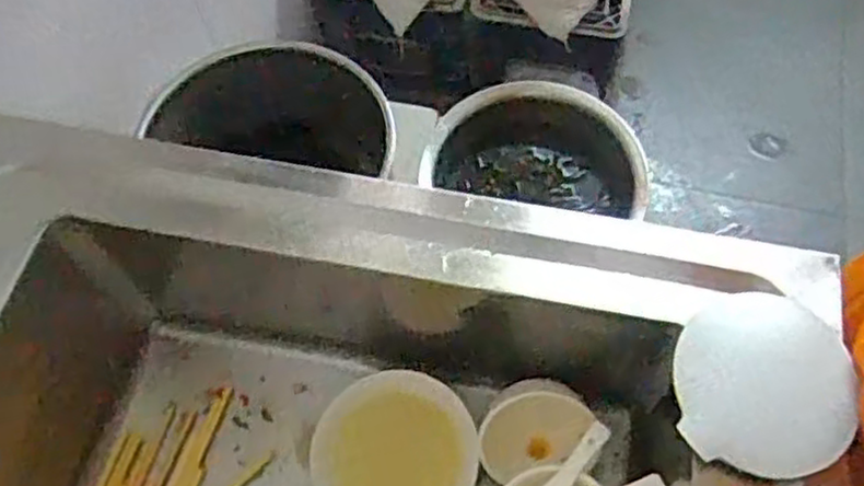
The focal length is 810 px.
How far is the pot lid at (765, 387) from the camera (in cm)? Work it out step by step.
Endpoints: (764, 292), (764, 480)
Actual size: about 13.0 cm
Size in pixels = 480 - 292 = 188 px
Depth = focal length * actual size / size in pixels = 810 * 13.0 / 188 = 56.0 cm
